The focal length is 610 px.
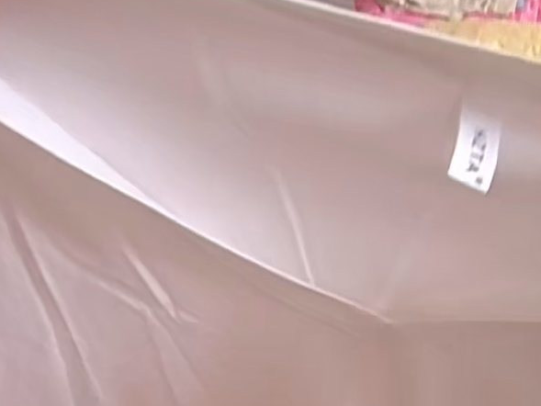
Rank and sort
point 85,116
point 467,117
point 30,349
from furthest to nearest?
point 30,349 → point 85,116 → point 467,117

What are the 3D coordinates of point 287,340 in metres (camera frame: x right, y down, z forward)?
(0.007, 0.051, 0.223)

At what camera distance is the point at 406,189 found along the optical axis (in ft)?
0.593

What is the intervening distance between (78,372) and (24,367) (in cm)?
1.9

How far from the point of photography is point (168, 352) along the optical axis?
22.8 centimetres

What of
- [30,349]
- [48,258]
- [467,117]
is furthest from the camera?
[30,349]

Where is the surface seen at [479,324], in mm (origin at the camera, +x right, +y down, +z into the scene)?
(75, 44, 211)

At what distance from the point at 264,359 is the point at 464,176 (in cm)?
11.5

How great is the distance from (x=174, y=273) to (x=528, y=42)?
986 mm

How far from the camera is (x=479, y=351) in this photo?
22.0 centimetres

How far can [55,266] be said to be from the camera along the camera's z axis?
21.1 cm

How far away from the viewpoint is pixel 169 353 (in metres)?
0.228

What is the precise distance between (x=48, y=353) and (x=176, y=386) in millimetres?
48

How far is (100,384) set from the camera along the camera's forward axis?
23.9cm

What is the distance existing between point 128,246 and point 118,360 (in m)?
0.055

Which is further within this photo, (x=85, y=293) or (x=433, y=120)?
(x=85, y=293)

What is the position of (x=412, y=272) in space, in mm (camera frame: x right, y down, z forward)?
(48, 23, 202)

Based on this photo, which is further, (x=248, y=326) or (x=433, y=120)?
(x=248, y=326)

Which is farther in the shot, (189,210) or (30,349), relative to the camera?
(30,349)

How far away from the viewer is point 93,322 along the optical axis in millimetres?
222

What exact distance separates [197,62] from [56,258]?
85 mm

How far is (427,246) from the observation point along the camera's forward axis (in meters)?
0.193

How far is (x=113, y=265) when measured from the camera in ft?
0.681
